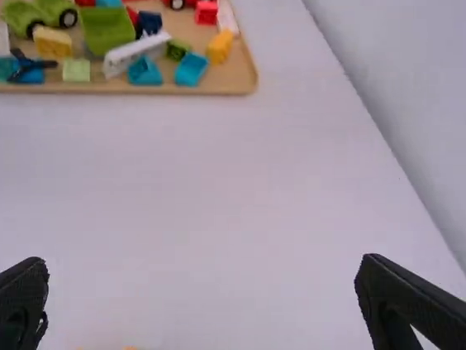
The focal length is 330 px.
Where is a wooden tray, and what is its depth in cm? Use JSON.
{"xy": [235, 77], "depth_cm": 48.2}
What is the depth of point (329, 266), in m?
0.344
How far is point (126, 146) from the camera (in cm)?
37.8
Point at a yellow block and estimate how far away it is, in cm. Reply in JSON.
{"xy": [219, 48], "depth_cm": 46.3}
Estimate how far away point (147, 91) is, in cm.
42.4
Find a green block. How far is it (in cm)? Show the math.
Location: (177, 48)
Endpoints: (167, 46), (185, 53)
Apparent size = √((185 − 167)² + (53 − 46)²) = 19 px
True size ≈ 2.8 cm
Depth = focal length × true size / apparent size = 330 × 2.8 / 19 = 48.6 cm
